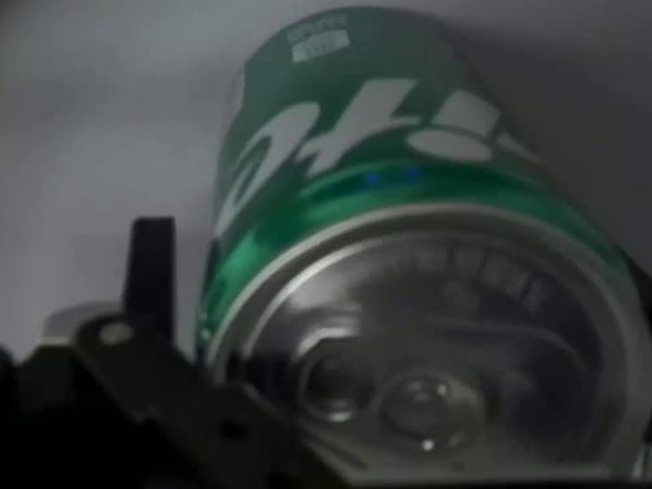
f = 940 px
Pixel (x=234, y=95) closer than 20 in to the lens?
yes

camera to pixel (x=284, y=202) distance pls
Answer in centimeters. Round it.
13 cm

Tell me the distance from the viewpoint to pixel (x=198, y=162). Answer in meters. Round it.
0.21 m

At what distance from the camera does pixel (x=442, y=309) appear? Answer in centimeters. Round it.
13 cm

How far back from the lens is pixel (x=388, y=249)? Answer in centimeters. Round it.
12 cm

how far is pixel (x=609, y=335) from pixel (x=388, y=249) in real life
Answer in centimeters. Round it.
3 cm

